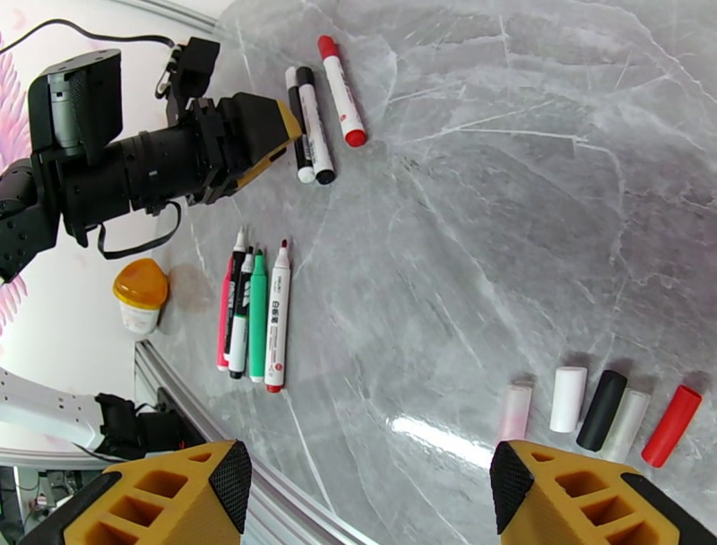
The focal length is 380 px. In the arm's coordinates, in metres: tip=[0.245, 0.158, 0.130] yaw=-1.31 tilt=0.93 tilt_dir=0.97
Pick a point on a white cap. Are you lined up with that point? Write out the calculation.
White cap: pixel (571, 379)
Spot straight below the gripper: (522, 399)
Gap right in the picture ≈ 0.028 m
Gap up in the picture ≈ 0.010 m
Picture right, in the arm's axes = (cos(yaw), sin(yaw)) = (cos(-1.31), sin(-1.31)) = (0.258, -0.966)
Picture up, in the arm's axes = (-sin(yaw), cos(yaw)) = (0.966, 0.258)
Move = gap right × picture right + gap up × picture up = 0.028 × (0.258, -0.966) + 0.010 × (0.966, 0.258) = (0.017, -0.024) m
New position = tip + move = (0.245, 0.158) + (0.017, -0.024) = (0.262, 0.134) m
Length of the move = √(0.017² + (-0.024)²) = 0.029 m
Lined up (within 0.02 m)? 0.029 ≥ 0.02, so no
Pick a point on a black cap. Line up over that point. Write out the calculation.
Black cap: pixel (305, 74)
Spot straight below the gripper: (522, 399)
Gap right in the picture ≈ -0.175 m
Gap up in the picture ≈ 0.282 m
Picture right, in the arm's axes = (cos(yaw), sin(yaw)) = (cos(-1.31), sin(-1.31)) = (0.258, -0.966)
Picture up, in the arm's axes = (-sin(yaw), cos(yaw)) = (0.966, 0.258)
Move = gap right × picture right + gap up × picture up = -0.175 × (0.258, -0.966) + 0.282 × (0.966, 0.258) = (0.227, 0.242) m
New position = tip + move = (0.245, 0.158) + (0.227, 0.242) = (0.472, 0.400) m
Length of the move = √(0.227² + 0.242²) = 0.332 m
Lined up already (within 0.02 m)? 0.332 ≥ 0.02, so no
